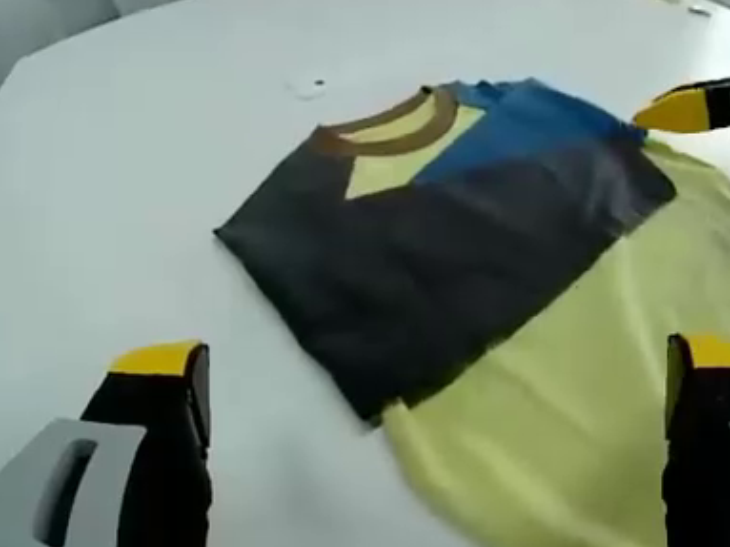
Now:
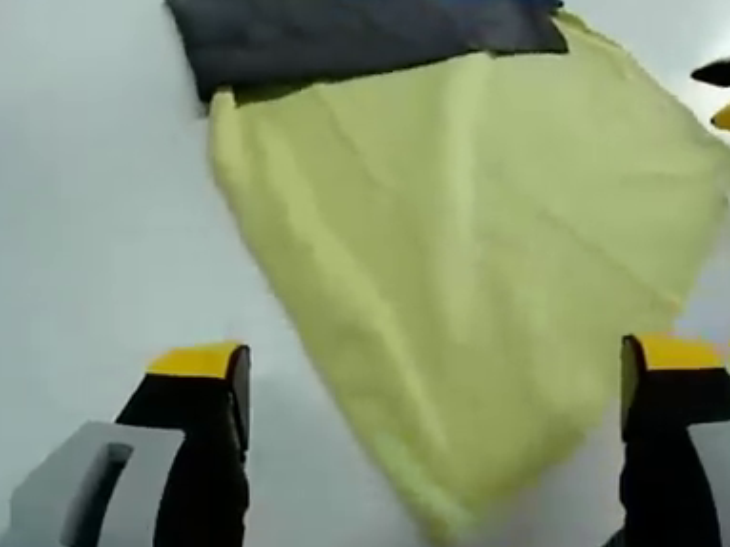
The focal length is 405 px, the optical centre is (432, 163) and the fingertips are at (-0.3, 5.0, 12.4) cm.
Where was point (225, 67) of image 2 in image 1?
[375, 364]
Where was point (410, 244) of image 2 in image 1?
[644, 492]
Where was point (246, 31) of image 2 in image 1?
[363, 288]
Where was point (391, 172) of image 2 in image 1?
[595, 417]
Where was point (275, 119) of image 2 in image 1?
[464, 414]
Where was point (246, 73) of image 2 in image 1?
[406, 366]
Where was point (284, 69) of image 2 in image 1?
[445, 344]
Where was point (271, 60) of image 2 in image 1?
[423, 333]
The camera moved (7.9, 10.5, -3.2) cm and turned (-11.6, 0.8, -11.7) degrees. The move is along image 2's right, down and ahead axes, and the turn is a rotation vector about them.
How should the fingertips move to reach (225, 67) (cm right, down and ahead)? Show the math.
In image 1: (375, 364)
Lens distortion: too large to triangulate
Depth by eye: about 21.6 cm
Right of the camera: about -12.4 cm
Down from the camera: about -5.8 cm
From the fingertips = (right, down, depth) - fingertips = (-12.4, -5.8, 21.6) - (-0.3, 5.0, 12.4) = (-12.1, -10.8, 9.2) cm
Between the fingers? no
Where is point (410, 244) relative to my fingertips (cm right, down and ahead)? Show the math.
In image 1: (644, 492)
Lens distortion: too large to triangulate
Depth by eye: about 18.2 cm
Right of the camera = (x - centre x) * depth / focal length = (410 - 432) * 18.2 / 405 = -1.0 cm
Down from the camera = (y - centre y) * depth / focal length = (244 - 163) * 18.2 / 405 = 3.6 cm
From the fingertips = (right, down, depth) - fingertips = (-1.0, 3.6, 18.2) - (-0.3, 5.0, 12.4) = (-0.7, -1.4, 5.8) cm
Between the fingers? no
